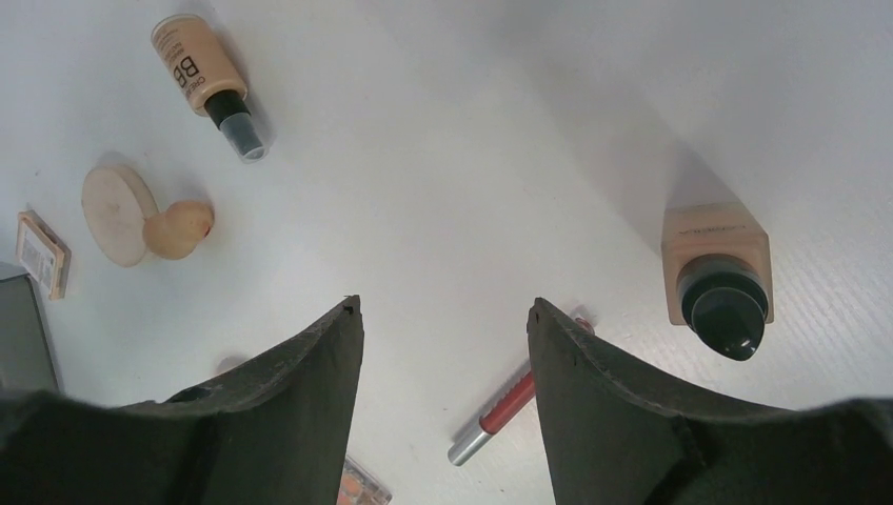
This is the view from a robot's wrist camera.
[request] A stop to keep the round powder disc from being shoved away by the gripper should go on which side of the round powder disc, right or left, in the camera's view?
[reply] left
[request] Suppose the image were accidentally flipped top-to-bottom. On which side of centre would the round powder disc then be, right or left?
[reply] left
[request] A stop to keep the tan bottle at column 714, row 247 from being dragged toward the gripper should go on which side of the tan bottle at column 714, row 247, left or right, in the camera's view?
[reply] left
